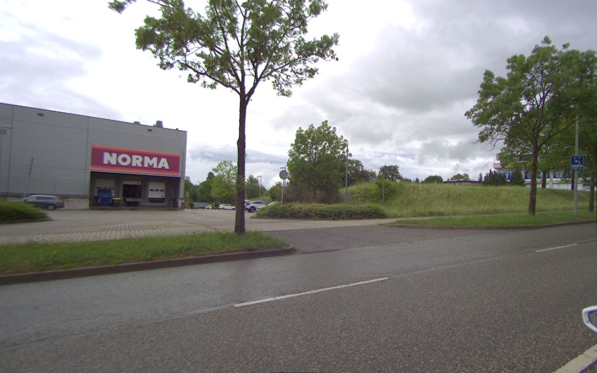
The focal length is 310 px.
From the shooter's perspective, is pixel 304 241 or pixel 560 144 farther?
pixel 560 144

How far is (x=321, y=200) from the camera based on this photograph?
1852 cm

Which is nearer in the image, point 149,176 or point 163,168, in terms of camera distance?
point 163,168

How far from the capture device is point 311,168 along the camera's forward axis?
21.8 m

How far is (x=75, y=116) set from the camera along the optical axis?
141ft

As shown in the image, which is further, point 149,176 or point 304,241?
point 149,176

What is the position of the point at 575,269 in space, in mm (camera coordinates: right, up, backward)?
(5476, -1558, -6107)

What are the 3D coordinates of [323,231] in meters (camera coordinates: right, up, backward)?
(0.85, -1.52, -11.23)

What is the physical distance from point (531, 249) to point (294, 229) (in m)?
7.24

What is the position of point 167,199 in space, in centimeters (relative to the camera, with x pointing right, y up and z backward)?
(-2380, -184, -5467)

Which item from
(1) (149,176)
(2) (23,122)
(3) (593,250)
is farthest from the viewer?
(1) (149,176)

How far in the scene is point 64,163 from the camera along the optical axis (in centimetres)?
4231

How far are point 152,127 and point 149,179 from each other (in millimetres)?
9669

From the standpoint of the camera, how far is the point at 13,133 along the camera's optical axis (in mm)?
39328

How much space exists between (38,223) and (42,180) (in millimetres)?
36364

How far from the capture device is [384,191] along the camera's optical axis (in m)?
26.1

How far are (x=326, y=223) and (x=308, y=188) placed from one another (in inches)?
404

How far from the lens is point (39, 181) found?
134 ft

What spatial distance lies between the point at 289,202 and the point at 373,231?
781 centimetres

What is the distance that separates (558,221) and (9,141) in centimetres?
5681

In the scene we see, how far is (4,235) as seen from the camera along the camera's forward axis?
9.13 m

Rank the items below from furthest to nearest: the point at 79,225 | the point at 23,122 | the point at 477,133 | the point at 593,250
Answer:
the point at 23,122 > the point at 477,133 > the point at 79,225 > the point at 593,250

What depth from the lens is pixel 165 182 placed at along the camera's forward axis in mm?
54583
